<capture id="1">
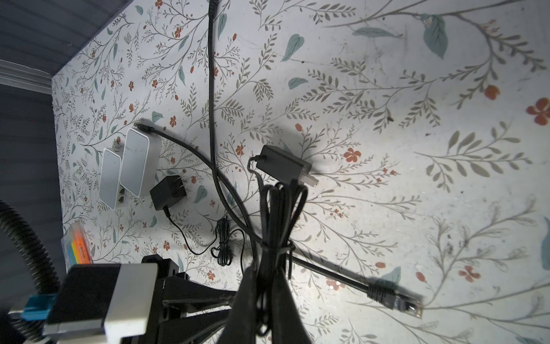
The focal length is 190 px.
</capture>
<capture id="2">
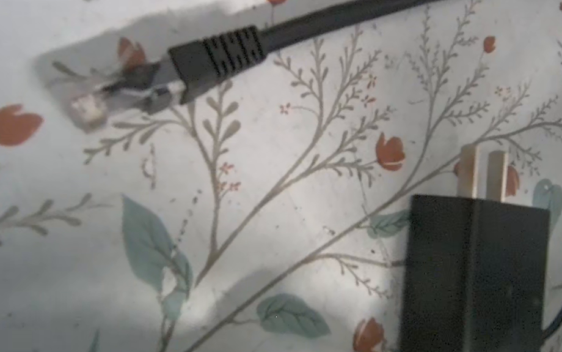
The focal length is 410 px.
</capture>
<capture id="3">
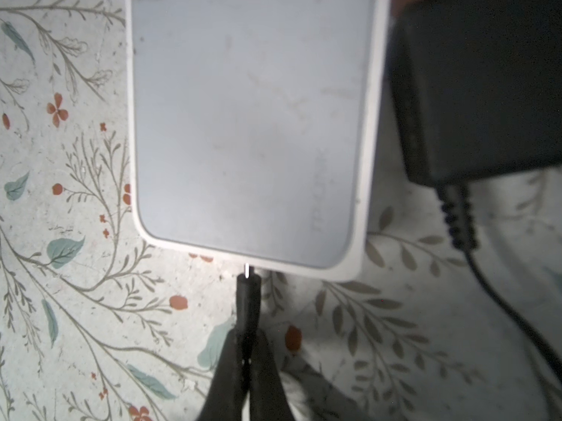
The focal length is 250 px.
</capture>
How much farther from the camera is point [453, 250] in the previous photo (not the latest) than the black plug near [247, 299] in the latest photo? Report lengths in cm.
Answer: 3
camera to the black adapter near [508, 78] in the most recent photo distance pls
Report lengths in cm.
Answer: 5
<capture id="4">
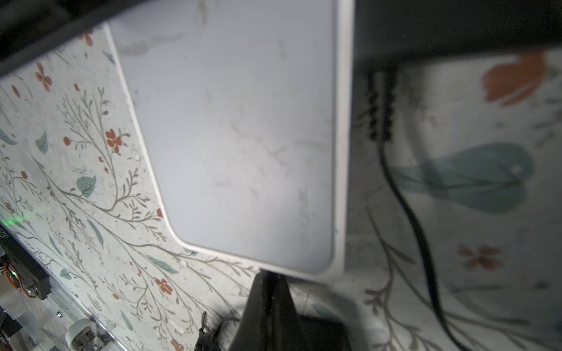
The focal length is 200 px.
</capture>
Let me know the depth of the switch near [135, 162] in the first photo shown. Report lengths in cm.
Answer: 34
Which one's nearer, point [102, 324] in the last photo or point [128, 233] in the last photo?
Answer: point [128, 233] in the last photo
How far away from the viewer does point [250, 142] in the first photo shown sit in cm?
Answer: 25
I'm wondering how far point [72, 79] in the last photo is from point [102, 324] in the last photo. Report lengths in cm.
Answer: 28
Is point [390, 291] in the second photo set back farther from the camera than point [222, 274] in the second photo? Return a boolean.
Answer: True
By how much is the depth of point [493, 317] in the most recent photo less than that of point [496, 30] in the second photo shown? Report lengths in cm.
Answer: 8
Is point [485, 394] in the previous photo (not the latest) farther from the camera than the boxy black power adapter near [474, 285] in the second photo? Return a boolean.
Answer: False
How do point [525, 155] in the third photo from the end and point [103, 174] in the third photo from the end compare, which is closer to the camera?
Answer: point [103, 174] in the third photo from the end
